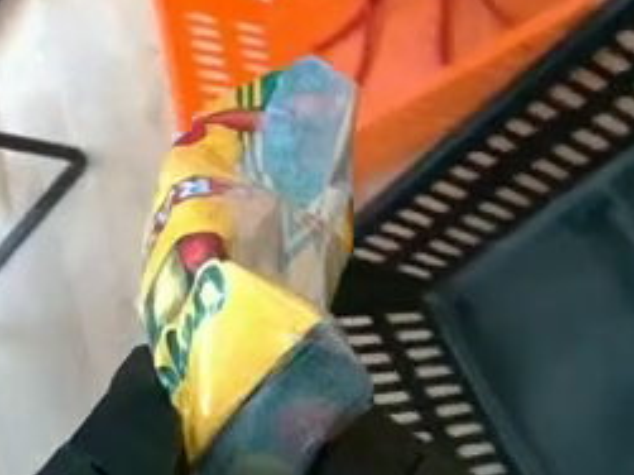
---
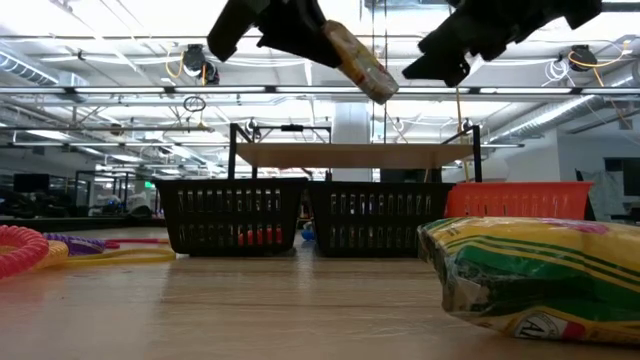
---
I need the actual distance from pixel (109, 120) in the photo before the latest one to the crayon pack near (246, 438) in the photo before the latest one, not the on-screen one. 387 millimetres
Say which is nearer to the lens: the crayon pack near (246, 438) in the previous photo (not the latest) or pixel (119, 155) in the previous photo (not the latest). The crayon pack near (246, 438) in the previous photo (not the latest)
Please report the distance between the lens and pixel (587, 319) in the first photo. 269 millimetres
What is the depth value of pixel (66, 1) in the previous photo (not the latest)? 483 millimetres
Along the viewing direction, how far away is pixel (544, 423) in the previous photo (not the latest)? 274 millimetres
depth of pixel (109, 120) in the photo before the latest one 441 millimetres
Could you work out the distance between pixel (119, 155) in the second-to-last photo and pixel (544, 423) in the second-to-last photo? 255 millimetres
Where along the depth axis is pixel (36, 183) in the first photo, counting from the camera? 483 millimetres
